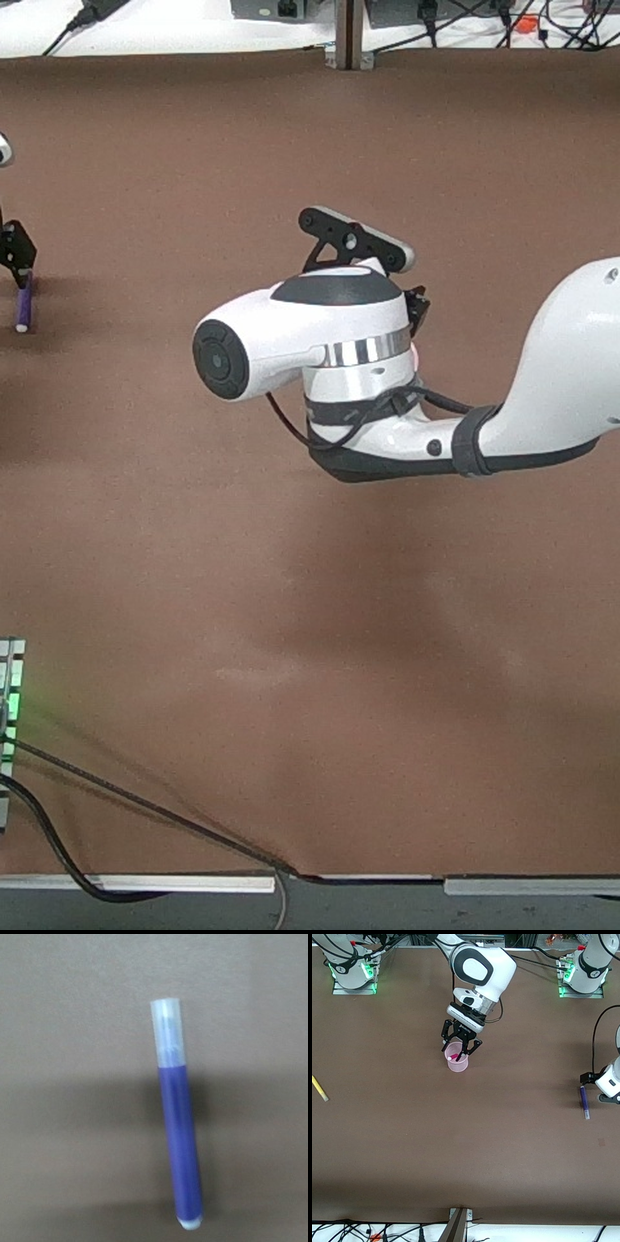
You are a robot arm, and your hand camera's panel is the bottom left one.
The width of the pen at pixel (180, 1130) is 1.5 centimeters.
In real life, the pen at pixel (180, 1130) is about 13.4 centimeters long.
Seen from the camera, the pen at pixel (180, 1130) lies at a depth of 21.6 centimeters.
